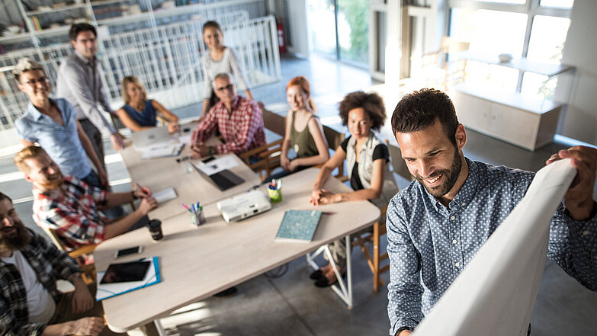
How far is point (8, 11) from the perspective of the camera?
25.0ft

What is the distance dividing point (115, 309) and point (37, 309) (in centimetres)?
54

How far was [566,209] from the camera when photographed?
1.02m

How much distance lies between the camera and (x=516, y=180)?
3.91 feet

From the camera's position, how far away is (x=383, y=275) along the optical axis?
2.97 metres

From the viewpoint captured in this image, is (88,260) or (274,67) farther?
(274,67)

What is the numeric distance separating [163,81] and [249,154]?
537 centimetres

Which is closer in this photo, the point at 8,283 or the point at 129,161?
the point at 8,283

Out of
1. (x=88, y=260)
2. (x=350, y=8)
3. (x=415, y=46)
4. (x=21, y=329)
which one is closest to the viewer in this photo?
(x=21, y=329)

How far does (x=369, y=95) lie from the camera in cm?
265

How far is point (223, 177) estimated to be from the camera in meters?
2.91

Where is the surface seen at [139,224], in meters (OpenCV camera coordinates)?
(-1.44, 0.51, 3.57)

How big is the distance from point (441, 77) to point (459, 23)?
0.94 metres

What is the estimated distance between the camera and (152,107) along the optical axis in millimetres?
4006

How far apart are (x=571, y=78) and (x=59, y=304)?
5288 mm

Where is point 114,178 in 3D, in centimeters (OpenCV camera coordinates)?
(-224, 13, 478)

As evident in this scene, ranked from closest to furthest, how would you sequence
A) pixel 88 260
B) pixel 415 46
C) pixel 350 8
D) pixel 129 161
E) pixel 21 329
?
pixel 21 329 → pixel 88 260 → pixel 129 161 → pixel 415 46 → pixel 350 8

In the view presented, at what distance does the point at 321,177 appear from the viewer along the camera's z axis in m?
2.72

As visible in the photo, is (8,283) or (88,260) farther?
(88,260)

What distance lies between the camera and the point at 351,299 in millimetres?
2707

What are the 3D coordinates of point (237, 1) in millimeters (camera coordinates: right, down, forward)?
(-1458, -3990, 9375)

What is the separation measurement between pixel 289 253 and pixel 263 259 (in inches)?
5.6

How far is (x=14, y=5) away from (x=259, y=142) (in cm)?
712
